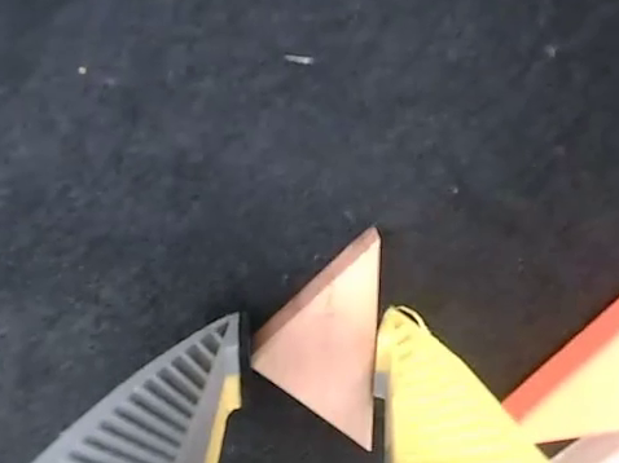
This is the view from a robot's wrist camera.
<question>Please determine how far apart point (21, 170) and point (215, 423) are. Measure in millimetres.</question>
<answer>Estimated: 55mm.</answer>
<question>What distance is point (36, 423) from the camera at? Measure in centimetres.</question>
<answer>The camera is 12.0cm from point (36, 423).</answer>
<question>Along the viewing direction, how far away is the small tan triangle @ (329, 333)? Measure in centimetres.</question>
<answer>Somewhere near 11.5cm.</answer>
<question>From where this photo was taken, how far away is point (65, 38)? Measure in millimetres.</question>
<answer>92mm or so.</answer>
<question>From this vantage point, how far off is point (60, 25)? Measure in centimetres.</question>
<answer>About 9.1cm.</answer>
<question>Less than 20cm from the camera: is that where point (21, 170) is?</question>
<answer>yes</answer>
